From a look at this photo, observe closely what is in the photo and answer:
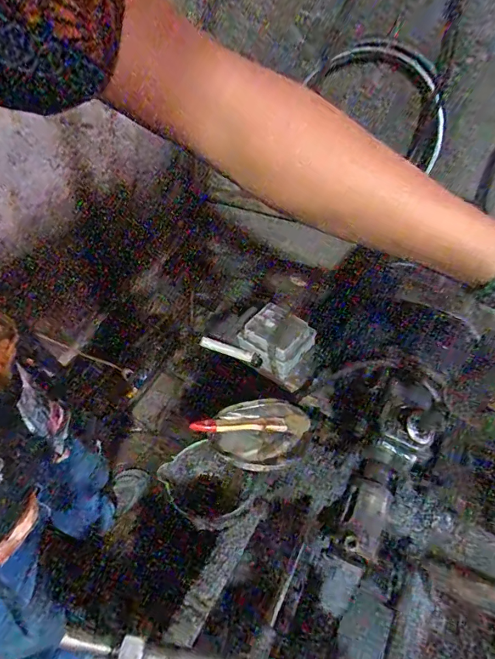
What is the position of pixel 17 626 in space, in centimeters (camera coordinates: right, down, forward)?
(-24.9, 32.1, 45.8)

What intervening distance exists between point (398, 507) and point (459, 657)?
0.604 feet

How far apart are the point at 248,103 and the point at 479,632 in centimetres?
65.9

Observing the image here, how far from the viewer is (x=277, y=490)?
0.626m

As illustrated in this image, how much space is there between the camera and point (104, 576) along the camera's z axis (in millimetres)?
537

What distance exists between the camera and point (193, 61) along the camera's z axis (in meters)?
0.278

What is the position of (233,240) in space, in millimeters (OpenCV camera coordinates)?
(-15, -95, 450)

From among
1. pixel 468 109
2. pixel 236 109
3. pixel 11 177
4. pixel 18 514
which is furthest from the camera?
pixel 18 514

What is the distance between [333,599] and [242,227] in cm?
52.1

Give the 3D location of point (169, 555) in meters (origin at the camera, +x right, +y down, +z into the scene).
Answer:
(-0.108, 0.316, 0.591)

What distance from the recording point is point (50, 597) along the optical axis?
49.1cm

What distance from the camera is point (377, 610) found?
576 millimetres

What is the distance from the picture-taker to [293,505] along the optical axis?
62.1 cm

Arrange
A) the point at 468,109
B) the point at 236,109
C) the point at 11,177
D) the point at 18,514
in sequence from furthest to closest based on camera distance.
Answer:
the point at 18,514 > the point at 11,177 > the point at 236,109 > the point at 468,109

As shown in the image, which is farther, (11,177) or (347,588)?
(347,588)

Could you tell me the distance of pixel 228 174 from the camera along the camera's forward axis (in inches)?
13.78

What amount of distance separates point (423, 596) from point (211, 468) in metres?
0.334

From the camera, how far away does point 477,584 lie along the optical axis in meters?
0.548

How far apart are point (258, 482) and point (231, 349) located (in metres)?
0.284

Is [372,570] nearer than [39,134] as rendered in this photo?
No

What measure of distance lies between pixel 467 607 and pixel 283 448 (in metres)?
0.305

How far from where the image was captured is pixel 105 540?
0.563 meters
